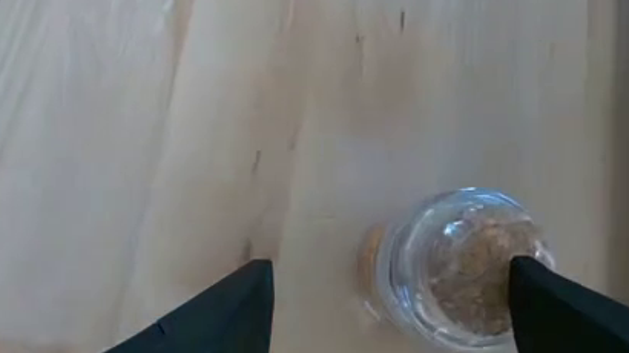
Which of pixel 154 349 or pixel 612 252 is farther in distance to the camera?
pixel 612 252

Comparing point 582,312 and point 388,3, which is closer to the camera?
point 582,312

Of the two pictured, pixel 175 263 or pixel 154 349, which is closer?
pixel 154 349

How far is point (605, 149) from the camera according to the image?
16.8 centimetres

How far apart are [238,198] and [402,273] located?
6.0 centimetres

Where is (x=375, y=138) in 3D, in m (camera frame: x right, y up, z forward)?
(0.020, 0.012, 0.162)

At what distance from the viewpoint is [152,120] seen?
0.516 feet

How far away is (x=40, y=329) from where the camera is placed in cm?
14.5

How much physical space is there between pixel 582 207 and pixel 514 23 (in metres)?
0.07

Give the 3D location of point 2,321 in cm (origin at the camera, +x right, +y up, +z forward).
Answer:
(-8.9, -4.2, 14.5)

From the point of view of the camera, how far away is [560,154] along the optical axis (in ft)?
0.55

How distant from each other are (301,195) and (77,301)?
72 mm

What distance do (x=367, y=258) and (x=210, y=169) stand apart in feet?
0.18

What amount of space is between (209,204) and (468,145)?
86mm

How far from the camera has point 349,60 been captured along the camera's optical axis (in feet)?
0.54

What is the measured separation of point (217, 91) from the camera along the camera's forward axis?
16.0 centimetres

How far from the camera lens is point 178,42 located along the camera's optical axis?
16.2 cm

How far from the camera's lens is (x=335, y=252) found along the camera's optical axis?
0.15 m

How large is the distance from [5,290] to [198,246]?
5.5 cm

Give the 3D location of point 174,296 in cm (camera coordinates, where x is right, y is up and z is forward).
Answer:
(-4.2, -3.6, 14.9)

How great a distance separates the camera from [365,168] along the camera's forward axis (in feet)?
0.53
